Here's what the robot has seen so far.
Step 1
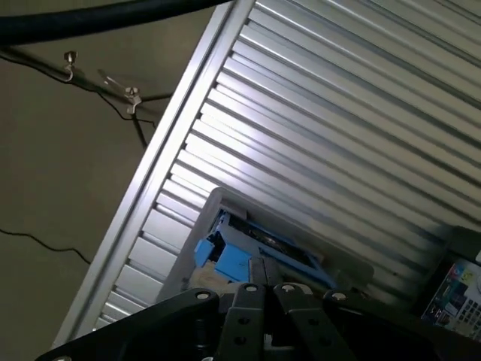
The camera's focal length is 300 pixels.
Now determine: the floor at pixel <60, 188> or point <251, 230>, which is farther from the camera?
floor at pixel <60, 188>

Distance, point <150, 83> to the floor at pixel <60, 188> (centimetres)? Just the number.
58.0

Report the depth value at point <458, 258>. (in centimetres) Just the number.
32.9

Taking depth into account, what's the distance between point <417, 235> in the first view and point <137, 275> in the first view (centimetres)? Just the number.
34.5

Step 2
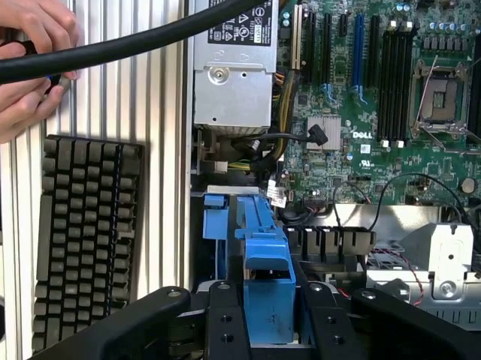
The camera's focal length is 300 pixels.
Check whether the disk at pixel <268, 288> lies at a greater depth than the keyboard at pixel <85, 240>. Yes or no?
no

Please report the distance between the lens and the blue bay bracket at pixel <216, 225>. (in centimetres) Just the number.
26.0

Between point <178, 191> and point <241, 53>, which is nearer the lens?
point <241, 53>

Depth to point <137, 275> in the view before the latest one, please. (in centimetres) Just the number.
36.4

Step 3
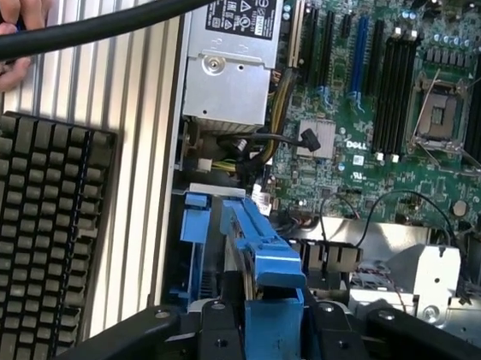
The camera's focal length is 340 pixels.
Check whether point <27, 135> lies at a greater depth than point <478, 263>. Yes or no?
no

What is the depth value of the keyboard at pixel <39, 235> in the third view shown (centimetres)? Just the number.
37.7

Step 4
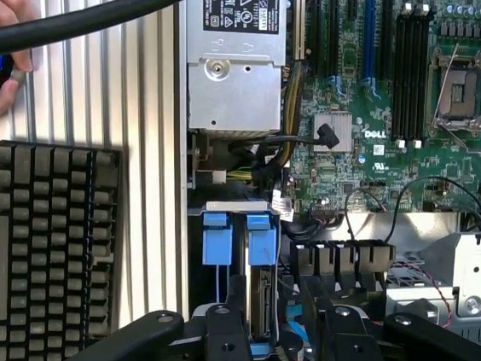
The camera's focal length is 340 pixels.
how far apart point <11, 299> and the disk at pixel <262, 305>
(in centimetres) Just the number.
28.7

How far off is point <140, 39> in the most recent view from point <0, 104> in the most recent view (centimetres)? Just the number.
16.1

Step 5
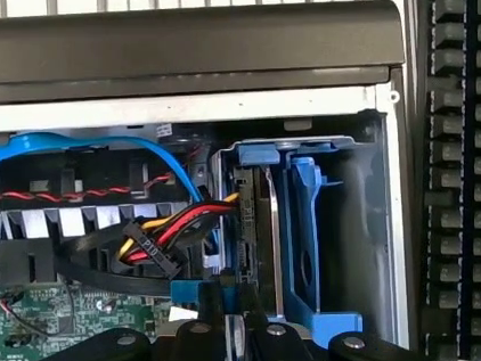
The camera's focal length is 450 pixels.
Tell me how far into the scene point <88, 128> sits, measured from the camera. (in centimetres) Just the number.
17.5

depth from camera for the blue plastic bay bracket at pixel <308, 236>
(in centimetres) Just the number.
22.8

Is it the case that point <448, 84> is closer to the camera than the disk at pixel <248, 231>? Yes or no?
no

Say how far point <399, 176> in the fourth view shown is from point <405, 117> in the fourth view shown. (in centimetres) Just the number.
7.0

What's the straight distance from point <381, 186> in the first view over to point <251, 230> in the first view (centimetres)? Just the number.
17.2

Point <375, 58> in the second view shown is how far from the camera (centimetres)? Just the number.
38.4

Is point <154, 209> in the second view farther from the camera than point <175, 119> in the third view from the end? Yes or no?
yes

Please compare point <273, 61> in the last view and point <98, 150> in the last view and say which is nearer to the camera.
point <273, 61> in the last view

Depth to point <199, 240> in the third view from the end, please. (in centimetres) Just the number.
27.0

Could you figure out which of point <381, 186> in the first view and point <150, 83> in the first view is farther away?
point <150, 83> in the first view

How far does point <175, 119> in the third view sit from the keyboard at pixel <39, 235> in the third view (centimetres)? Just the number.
24.8

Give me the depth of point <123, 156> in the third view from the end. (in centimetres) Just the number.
41.4

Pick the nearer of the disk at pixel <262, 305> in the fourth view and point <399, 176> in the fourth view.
disk at pixel <262, 305> in the fourth view

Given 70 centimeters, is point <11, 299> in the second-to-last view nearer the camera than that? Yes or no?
yes

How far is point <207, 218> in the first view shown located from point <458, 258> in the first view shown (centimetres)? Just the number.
28.9

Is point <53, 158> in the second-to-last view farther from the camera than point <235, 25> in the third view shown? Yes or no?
yes

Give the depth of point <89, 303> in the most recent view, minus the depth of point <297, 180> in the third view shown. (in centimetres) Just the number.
-9.9

